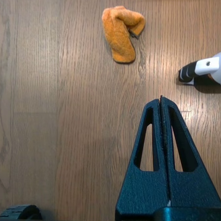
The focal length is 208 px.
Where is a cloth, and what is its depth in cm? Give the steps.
Pixel: (121, 33)
Opposite edges: (112, 57), (126, 9)
Size in pixels = √((126 - 112)² + (57 - 9)²) = 50 px
Physical size ≈ 13.2 cm
Depth = focal length · physical size / size in pixels = 208 · 13.2 / 50 = 54.9 cm
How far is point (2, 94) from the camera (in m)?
0.599
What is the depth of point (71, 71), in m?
0.600
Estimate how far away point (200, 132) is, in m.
0.578
